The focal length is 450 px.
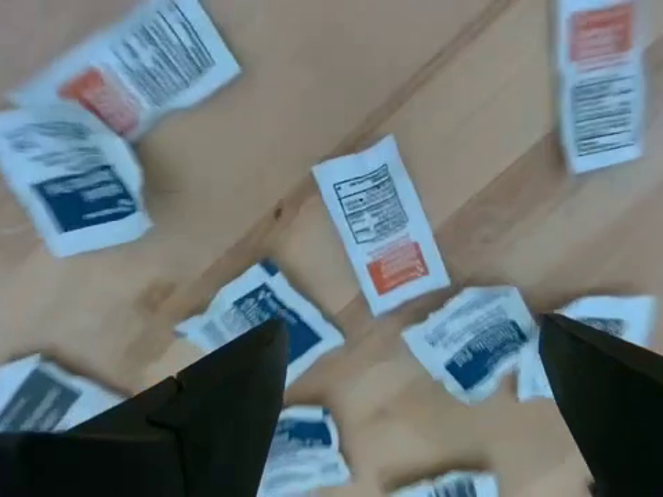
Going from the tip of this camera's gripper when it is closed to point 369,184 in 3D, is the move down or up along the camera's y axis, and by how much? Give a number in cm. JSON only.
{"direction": "up", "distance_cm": 4.3}

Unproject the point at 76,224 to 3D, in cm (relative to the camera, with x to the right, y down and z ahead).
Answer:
(-8.6, -0.8, 15.8)

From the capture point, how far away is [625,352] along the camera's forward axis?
0.251 ft

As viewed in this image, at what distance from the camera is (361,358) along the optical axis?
0.183 meters

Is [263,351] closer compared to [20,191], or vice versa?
[263,351]

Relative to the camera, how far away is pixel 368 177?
0.156m

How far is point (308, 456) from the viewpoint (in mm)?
197

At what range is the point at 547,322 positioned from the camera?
0.099m

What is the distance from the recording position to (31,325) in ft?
0.573

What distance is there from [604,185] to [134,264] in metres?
0.175

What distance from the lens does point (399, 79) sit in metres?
0.145

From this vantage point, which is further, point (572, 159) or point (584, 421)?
point (572, 159)

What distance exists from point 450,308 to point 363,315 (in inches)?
1.36

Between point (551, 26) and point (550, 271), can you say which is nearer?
point (551, 26)

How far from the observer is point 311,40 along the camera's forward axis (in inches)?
5.55

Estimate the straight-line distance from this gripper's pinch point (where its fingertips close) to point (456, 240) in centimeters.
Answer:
6.8

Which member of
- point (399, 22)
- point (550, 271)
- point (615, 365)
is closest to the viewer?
point (615, 365)

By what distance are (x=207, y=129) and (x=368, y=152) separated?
2.10 inches

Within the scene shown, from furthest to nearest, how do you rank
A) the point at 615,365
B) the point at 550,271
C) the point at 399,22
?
the point at 550,271, the point at 399,22, the point at 615,365

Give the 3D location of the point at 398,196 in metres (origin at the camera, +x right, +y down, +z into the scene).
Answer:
(0.024, -0.018, 0.159)

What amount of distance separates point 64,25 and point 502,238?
15.9 cm

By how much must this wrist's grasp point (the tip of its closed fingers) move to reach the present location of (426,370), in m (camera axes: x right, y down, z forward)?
(0.021, 0.032, 0.078)

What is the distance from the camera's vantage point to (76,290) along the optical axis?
170 mm

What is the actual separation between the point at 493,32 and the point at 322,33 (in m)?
0.055

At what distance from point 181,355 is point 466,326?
114 mm

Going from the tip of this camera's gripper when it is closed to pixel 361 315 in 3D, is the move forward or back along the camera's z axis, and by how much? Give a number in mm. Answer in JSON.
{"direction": "forward", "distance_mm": 68}

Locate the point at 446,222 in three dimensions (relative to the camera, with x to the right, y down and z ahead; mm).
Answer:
(43, -9, 163)
